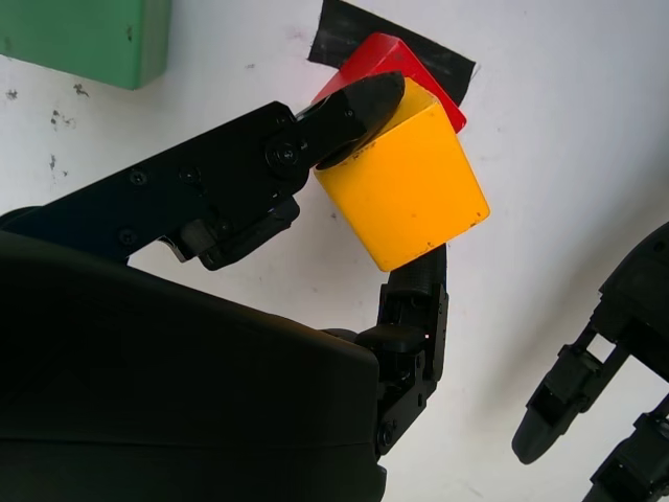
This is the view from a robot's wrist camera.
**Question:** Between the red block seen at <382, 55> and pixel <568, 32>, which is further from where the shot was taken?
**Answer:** Pixel <568, 32>.

